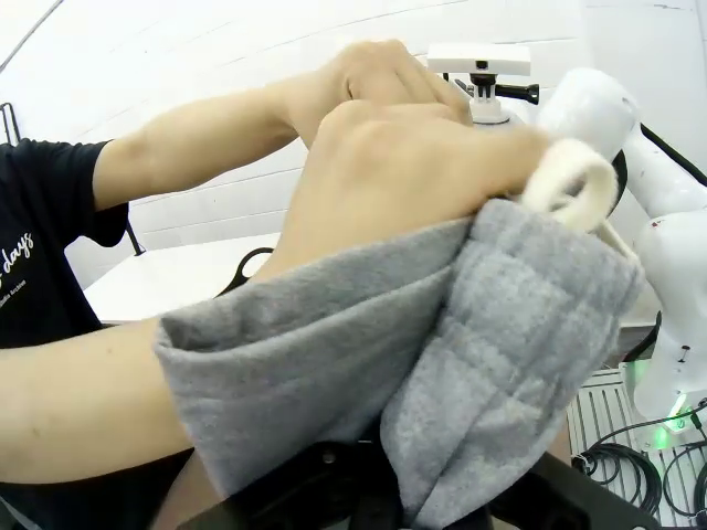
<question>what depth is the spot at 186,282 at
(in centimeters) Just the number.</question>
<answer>126.6</answer>
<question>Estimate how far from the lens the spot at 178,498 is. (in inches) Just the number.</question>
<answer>20.0</answer>
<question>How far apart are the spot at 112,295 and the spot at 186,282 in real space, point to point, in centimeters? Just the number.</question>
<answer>36.8</answer>
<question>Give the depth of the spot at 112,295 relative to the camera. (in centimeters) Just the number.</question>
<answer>133.4</answer>
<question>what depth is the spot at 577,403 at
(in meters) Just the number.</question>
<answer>0.668</answer>
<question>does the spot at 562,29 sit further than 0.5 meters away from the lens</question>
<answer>Yes.</answer>
